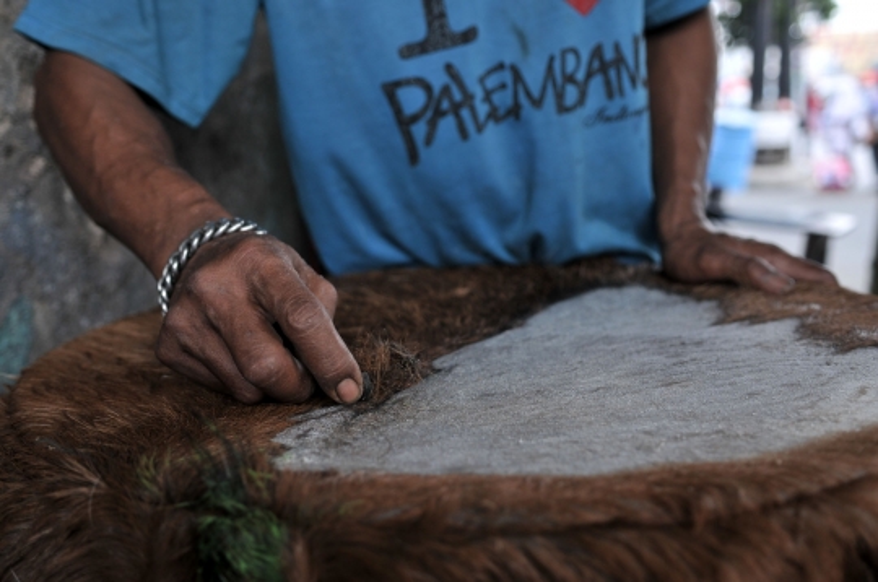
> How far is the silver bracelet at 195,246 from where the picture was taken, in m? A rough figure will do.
0.76 metres
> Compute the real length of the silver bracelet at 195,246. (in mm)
68 millimetres
